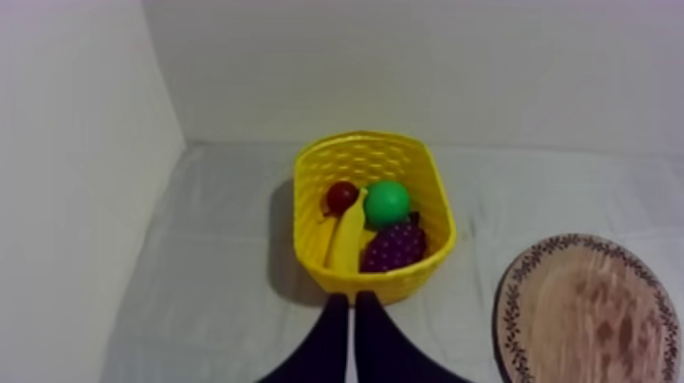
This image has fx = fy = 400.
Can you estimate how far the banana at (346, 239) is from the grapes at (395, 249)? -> 7.9 centimeters
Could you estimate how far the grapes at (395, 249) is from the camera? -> 48.3 centimeters
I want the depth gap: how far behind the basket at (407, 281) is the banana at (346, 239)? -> 10.5 centimeters
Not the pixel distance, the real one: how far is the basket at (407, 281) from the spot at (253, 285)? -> 21.4 centimeters
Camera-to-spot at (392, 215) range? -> 53.5 centimeters
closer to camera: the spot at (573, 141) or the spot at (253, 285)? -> The spot at (253, 285)
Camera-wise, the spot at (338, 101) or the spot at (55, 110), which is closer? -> The spot at (55, 110)
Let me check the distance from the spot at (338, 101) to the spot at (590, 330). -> 53.2 centimeters
